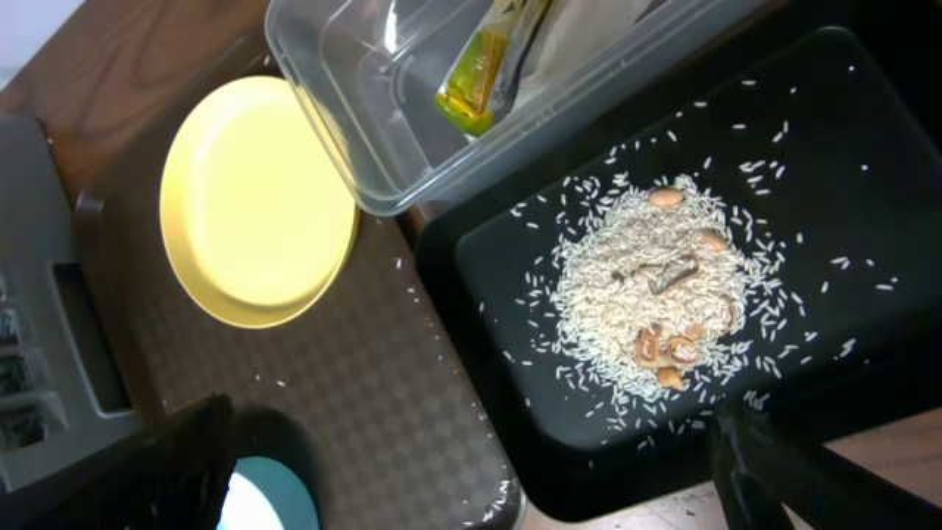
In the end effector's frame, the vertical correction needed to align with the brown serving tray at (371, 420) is 7 inches down.
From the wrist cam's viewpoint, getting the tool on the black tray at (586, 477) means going down.
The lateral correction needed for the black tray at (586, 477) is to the right.
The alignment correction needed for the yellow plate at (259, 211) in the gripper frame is 6 inches left and 2 inches down.
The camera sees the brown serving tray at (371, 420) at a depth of 13 inches.
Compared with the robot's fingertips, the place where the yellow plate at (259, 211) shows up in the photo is higher.
